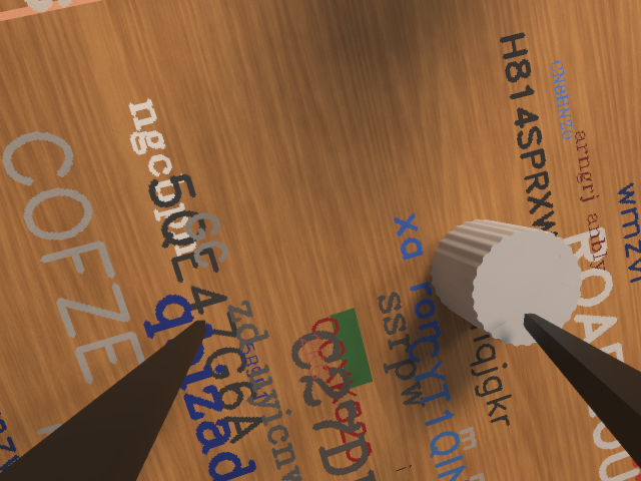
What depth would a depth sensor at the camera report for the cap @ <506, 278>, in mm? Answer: 136 millimeters
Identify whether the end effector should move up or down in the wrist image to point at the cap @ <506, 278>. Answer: Up
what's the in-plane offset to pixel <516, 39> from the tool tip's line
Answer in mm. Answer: 55 millimeters right, 84 millimeters up
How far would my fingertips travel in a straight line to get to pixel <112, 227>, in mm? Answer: 85 millimeters
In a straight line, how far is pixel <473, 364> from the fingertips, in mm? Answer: 65 millimeters
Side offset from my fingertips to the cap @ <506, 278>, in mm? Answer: 43 millimeters right
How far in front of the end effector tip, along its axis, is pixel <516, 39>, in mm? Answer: 50 millimeters
